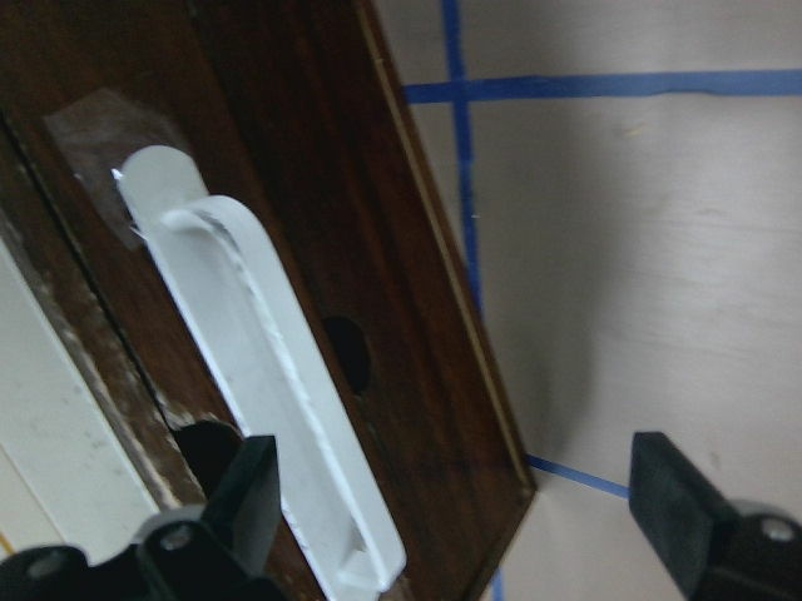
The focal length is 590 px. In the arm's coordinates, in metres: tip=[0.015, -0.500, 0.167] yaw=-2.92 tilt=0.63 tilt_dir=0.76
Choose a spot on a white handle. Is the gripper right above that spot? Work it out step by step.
White handle: pixel (216, 257)
Going straight down, the gripper lands at: (628, 227)
Gap right in the image ≈ -0.099 m
Gap up in the image ≈ 0.028 m (measured in the arm's xy plane; from this camera angle, the point appears below the landing spot)
Image right, in the arm's axes = (cos(yaw), sin(yaw)) = (cos(-2.92), sin(-2.92)) = (-0.976, -0.220)
Image up, in the arm's axes = (-sin(yaw), cos(yaw)) = (0.220, -0.976)
Move = gap right · image right + gap up · image up = -0.099 · (-0.976, -0.220) + 0.028 · (0.220, -0.976) = (0.103, -0.006) m
Goal = tip + move = (0.015, -0.500) + (0.103, -0.006) = (0.118, -0.506) m
Distance to move = √(0.103² + (-0.006)²) = 0.103 m
Lined up (within 0.02 m)? 0.103 ≥ 0.02, so no
